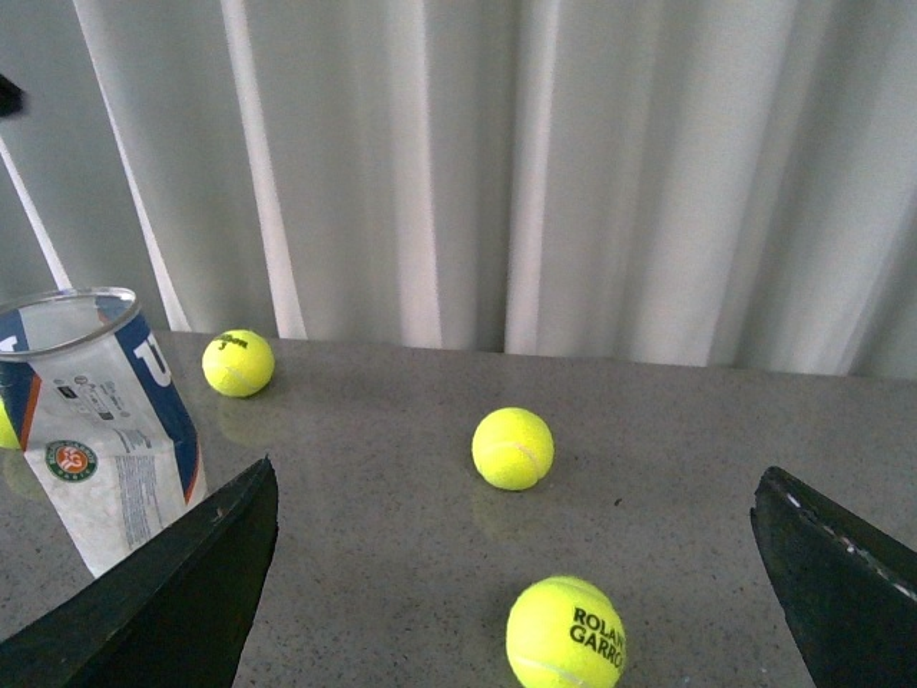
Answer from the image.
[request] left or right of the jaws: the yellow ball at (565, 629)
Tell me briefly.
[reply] Right, no doubt.
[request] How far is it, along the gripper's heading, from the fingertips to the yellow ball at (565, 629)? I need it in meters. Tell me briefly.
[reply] About 0.112 meters along the axis.
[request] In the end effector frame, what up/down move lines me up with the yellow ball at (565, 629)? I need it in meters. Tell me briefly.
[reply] Looks like 0.211 meters down.
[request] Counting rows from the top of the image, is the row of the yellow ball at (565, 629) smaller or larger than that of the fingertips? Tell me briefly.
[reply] The row number is larger for the yellow ball at (565, 629).
